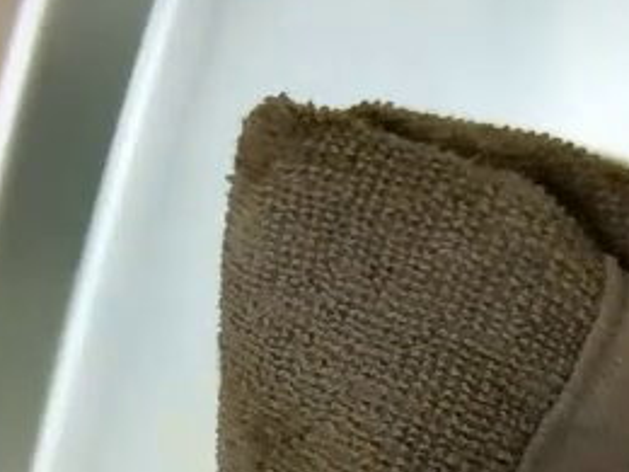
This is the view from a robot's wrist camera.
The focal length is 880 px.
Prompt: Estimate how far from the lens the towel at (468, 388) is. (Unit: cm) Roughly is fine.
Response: 10cm.

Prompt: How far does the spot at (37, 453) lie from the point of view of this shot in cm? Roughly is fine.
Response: 21cm.

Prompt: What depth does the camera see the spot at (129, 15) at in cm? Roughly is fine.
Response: 19cm.

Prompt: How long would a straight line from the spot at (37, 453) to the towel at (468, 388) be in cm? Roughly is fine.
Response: 15cm.

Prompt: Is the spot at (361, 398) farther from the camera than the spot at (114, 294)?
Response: No.

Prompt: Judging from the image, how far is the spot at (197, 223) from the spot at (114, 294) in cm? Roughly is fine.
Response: 3cm.

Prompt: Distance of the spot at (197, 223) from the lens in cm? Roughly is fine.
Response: 19cm.

